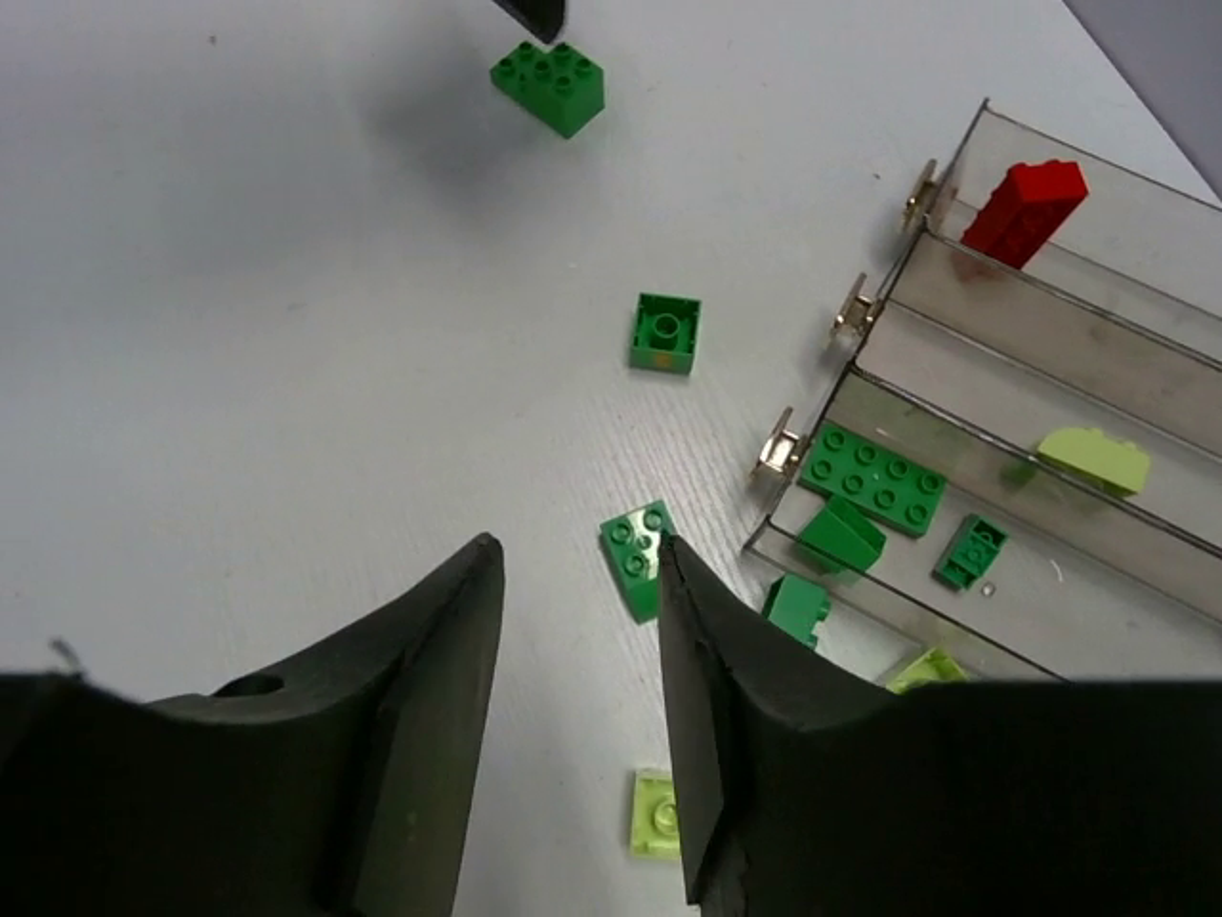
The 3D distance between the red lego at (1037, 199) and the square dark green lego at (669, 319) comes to 7 inches.
